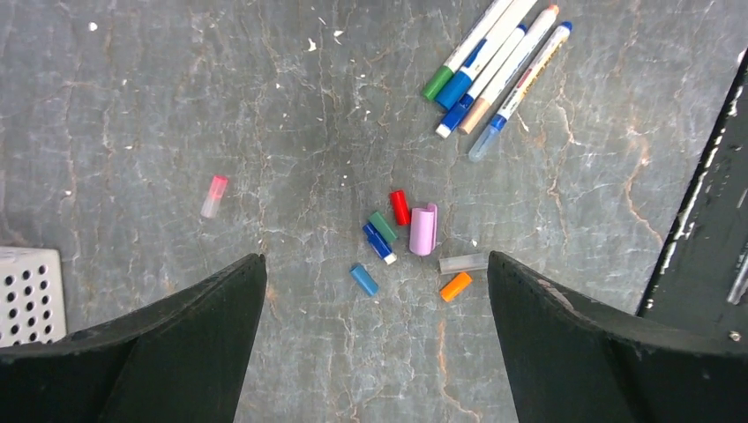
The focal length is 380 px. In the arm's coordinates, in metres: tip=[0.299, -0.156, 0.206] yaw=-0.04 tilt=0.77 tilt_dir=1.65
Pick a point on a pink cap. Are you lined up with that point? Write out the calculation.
Pink cap: at (422, 215)
Spot straight below the gripper: (400, 207)
Gap right in the image ≈ 0.018 m
Gap up in the image ≈ -0.006 m
Image right, in the arm's axes = (cos(yaw), sin(yaw)) = (cos(-0.04), sin(-0.04)) = (0.999, -0.040)
Image up, in the arm's axes = (-sin(yaw), cos(yaw)) = (0.040, 0.999)
Move = gap right × image right + gap up × image up = 0.018 × (0.999, -0.040) + (-0.006) × (0.040, 0.999) = (0.018, -0.007) m
Target = tip + move = (0.299, -0.156) + (0.018, -0.007) = (0.317, -0.163) m
Length of the move = √(0.018² + (-0.007)²) = 0.019 m
Lined up (within 0.02 m)? 0.019 < 0.02, so yes
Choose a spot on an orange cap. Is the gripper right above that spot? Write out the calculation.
Orange cap: at (450, 291)
Spot straight below the gripper: (400, 207)
Gap right in the image ≈ 0.045 m
Gap up in the image ≈ -0.076 m
Image right, in the arm's axes = (cos(yaw), sin(yaw)) = (cos(-0.04), sin(-0.04)) = (0.999, -0.040)
Image up, in the arm's axes = (-sin(yaw), cos(yaw)) = (0.040, 0.999)
Move = gap right × image right + gap up × image up = 0.045 × (0.999, -0.040) + (-0.076) × (0.040, 0.999) = (0.042, -0.078) m
Target = tip + move = (0.299, -0.156) + (0.042, -0.078) = (0.341, -0.234) m
Length of the move = √(0.042² + (-0.078)²) = 0.089 m
Lined up (within 0.02 m)? 0.089 ≥ 0.02, so no
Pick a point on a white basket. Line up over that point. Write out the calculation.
White basket: at (32, 301)
Spot straight below the gripper: (400, 207)
Gap right in the image ≈ -0.335 m
Gap up in the image ≈ -0.084 m
Image right, in the arm's axes = (cos(yaw), sin(yaw)) = (cos(-0.04), sin(-0.04)) = (0.999, -0.040)
Image up, in the arm's axes = (-sin(yaw), cos(yaw)) = (0.040, 0.999)
Move = gap right × image right + gap up × image up = -0.335 × (0.999, -0.040) + (-0.084) × (0.040, 0.999) = (-0.338, -0.071) m
Target = tip + move = (0.299, -0.156) + (-0.338, -0.071) = (-0.039, -0.227) m
Length of the move = √((-0.338)² + (-0.071)²) = 0.345 m
Lined up already (within 0.02 m)? 0.345 ≥ 0.02, so no
